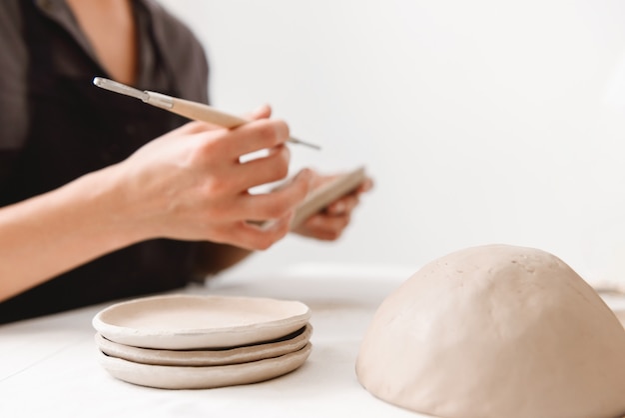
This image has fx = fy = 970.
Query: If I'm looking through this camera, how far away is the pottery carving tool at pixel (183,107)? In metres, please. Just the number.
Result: 0.714
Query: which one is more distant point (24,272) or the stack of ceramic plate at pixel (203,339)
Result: point (24,272)
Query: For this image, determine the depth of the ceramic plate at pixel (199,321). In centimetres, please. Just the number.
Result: 68.4
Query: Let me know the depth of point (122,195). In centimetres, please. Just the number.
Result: 77.5
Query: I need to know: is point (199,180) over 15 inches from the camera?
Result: yes
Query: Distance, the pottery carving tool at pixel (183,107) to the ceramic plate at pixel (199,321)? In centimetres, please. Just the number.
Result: 15.7
